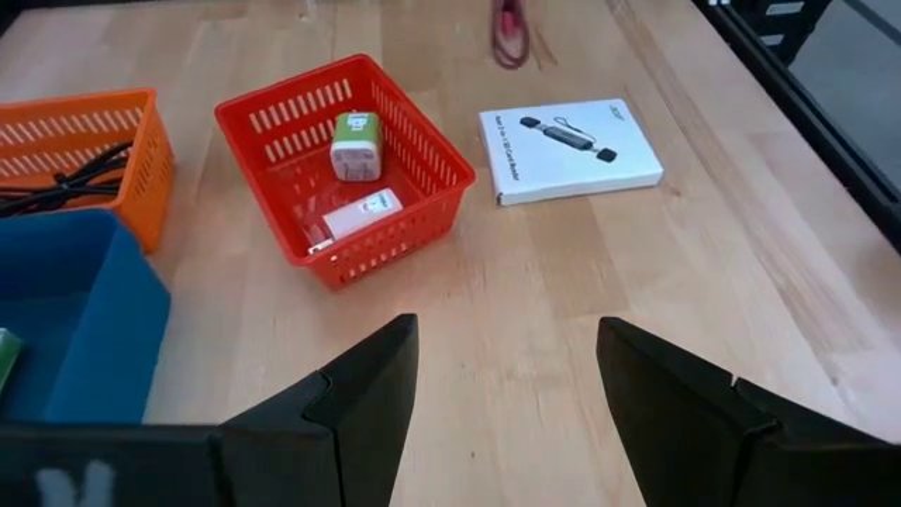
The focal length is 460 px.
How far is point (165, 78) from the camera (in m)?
0.418
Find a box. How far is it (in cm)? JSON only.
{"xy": [568, 148], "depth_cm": 33.2}
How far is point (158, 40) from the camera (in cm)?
45.3
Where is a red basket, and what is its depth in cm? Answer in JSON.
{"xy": [276, 121], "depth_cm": 32.6}
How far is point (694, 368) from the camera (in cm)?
7.6
